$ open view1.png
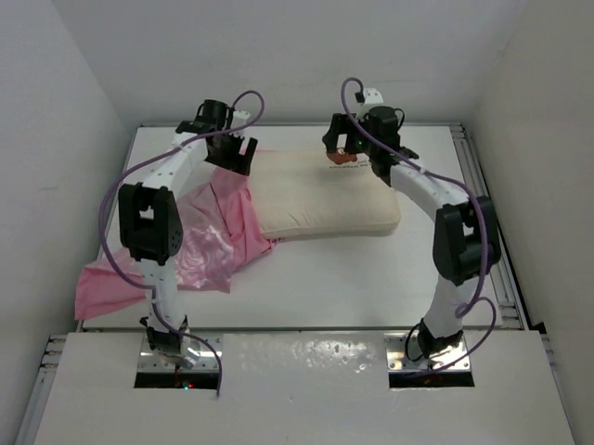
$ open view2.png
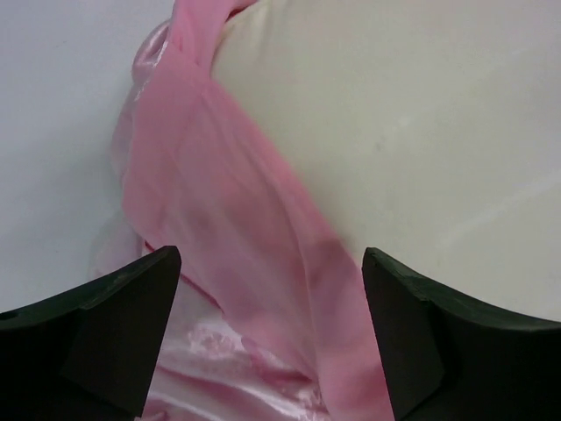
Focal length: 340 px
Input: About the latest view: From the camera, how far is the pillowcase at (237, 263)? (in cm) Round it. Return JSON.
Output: {"answer_cm": 19}
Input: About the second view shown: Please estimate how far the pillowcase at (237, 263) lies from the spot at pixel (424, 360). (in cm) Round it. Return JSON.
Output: {"answer_cm": 12}
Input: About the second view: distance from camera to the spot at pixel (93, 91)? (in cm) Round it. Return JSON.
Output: {"answer_cm": 23}
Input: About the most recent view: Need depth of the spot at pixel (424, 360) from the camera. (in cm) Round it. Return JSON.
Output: {"answer_cm": 8}
